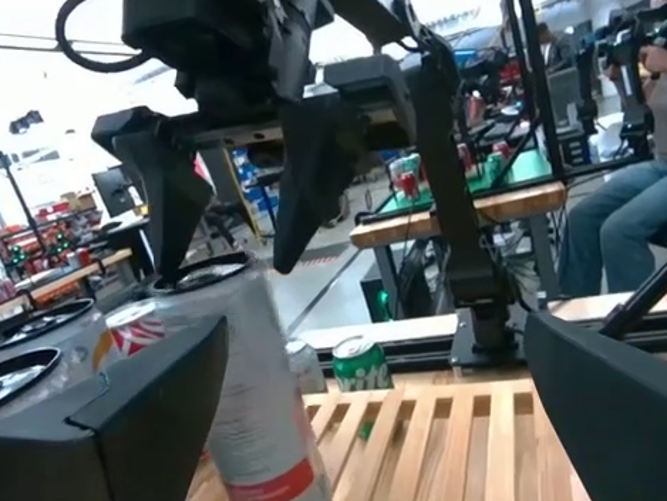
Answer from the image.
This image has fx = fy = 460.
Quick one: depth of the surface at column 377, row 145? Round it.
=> roughly 0.25 metres
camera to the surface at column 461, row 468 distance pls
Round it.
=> roughly 0.27 metres
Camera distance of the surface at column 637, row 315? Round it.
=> roughly 0.58 metres
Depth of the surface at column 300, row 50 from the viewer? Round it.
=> roughly 0.26 metres
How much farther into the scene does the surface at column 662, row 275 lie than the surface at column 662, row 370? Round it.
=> roughly 0.49 metres
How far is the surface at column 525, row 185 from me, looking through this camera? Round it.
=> roughly 1.75 metres
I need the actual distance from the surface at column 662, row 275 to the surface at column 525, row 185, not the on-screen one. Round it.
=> roughly 1.27 metres
